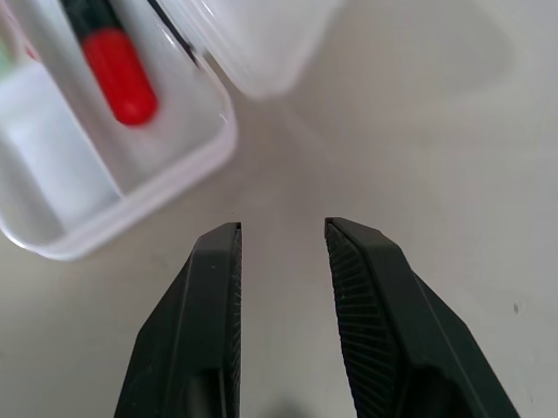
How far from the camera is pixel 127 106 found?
0.490 feet

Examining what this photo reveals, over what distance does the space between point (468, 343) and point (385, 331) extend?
1.2cm

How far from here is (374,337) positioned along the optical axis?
0.223 feet

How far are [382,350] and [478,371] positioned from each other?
0.01 m

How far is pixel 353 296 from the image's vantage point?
0.08 metres

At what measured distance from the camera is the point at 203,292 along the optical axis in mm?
68

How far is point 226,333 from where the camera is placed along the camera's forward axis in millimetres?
64

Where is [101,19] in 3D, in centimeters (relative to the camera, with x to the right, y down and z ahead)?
(-6.6, -7.0, 15.0)

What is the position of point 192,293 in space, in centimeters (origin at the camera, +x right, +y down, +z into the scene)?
(-1.4, 1.4, 6.8)

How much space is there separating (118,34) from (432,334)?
0.481 ft

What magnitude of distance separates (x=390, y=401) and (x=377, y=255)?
0.02 meters

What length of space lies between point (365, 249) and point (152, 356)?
0.131 ft

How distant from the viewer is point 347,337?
0.08m

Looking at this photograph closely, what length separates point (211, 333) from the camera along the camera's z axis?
63 millimetres

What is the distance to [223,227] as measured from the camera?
9.5 centimetres

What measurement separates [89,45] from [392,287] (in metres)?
0.14

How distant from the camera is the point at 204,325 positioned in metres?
0.06

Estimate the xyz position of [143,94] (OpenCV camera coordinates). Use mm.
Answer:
(-50, -42, 151)
